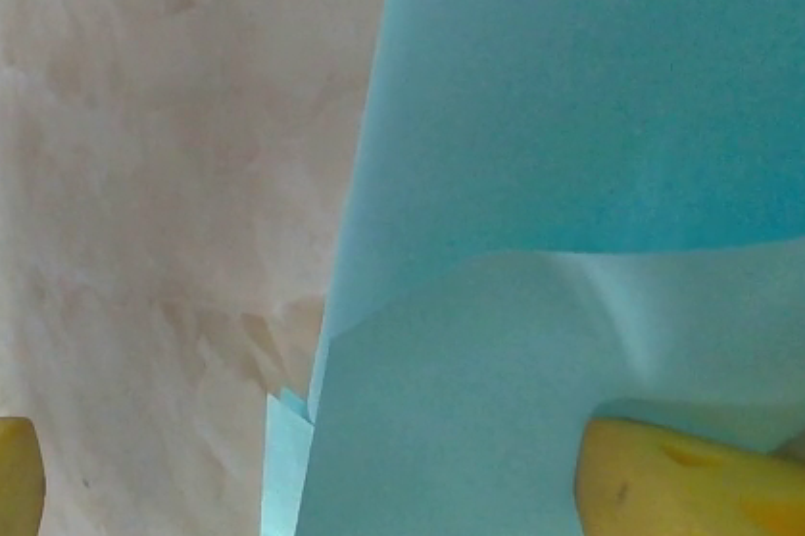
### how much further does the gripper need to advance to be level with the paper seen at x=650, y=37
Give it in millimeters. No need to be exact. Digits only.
18

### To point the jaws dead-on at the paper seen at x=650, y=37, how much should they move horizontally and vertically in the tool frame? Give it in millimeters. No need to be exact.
right: 40; up: 48

